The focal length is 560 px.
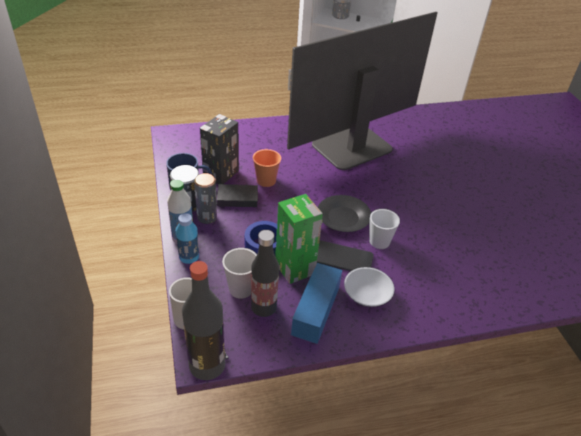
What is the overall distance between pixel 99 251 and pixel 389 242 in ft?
5.196

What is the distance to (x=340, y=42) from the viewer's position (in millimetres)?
1481

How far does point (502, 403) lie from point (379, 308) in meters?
1.091

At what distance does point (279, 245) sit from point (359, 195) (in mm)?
380

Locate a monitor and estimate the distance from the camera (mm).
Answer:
[356, 88], 1615 mm

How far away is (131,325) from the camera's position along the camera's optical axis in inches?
89.22

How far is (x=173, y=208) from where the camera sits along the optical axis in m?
1.346

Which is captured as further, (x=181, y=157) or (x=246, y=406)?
(x=246, y=406)

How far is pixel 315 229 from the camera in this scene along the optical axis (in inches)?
49.79

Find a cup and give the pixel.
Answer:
[266, 172]

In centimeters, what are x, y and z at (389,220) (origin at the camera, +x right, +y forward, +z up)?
(25.8, 145.5, -0.7)

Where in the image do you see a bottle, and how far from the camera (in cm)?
(264,277), 118.3 cm

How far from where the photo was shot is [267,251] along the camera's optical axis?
3.782 feet

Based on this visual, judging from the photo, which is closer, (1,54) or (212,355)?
(212,355)

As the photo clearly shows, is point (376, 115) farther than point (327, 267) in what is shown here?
Yes

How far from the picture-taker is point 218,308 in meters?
1.039

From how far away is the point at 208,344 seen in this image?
1067 millimetres

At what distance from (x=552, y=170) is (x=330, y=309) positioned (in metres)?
0.936

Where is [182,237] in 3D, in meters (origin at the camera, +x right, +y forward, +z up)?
(-0.255, 1.322, -0.045)

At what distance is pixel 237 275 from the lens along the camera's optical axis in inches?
48.83
